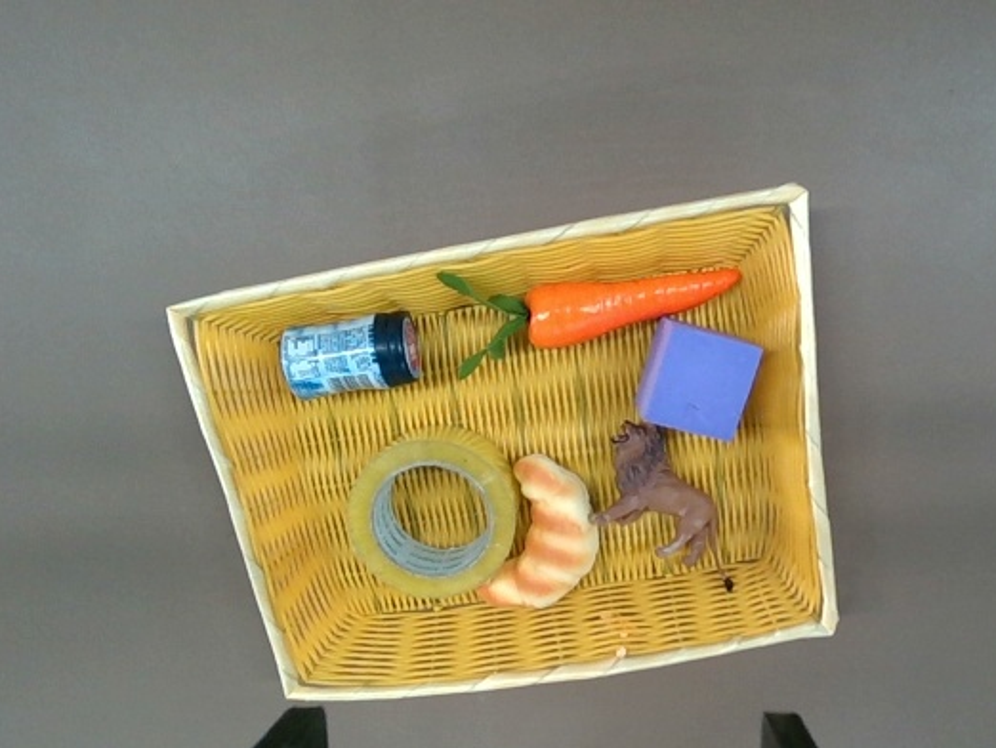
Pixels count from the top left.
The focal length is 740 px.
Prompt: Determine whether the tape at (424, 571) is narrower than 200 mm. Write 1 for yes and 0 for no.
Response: 1

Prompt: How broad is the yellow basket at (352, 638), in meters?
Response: Something like 0.383 m.

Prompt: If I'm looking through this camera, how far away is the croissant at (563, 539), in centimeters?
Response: About 50.8 cm.

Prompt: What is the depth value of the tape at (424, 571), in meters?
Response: Looks like 0.506 m.

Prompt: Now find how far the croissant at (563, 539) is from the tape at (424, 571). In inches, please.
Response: Around 3.9 in.

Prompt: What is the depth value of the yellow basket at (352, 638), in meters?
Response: Its depth is about 0.553 m.

